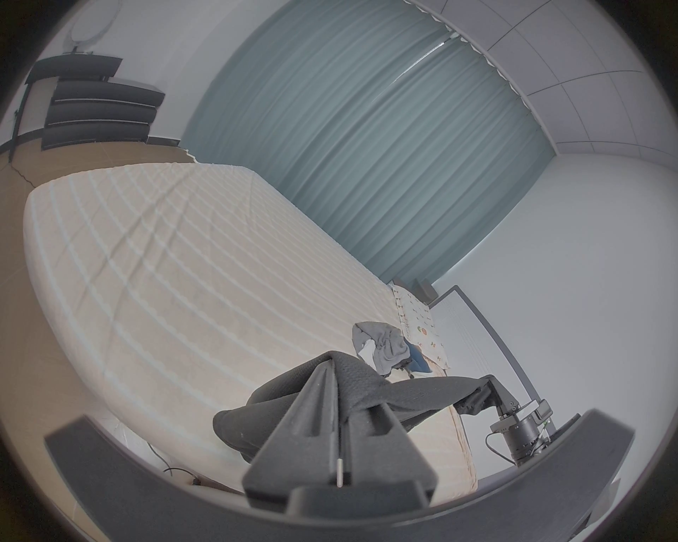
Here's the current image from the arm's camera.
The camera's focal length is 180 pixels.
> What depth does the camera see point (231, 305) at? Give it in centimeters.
43.4
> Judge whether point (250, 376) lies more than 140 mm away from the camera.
yes
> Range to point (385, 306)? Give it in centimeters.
118.6
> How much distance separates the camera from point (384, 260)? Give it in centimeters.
180.7
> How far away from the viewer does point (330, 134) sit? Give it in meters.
1.375
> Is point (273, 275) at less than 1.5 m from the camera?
yes
